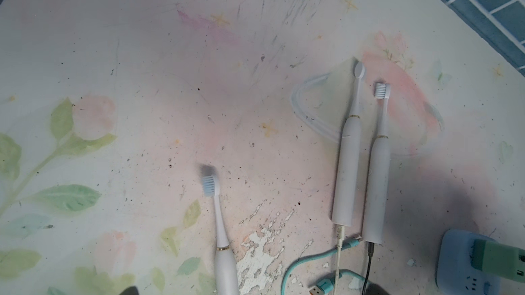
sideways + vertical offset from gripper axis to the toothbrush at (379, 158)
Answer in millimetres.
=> Right: 175 mm, down: 51 mm.
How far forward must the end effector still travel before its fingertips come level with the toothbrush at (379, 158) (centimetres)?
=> 21.5 cm.
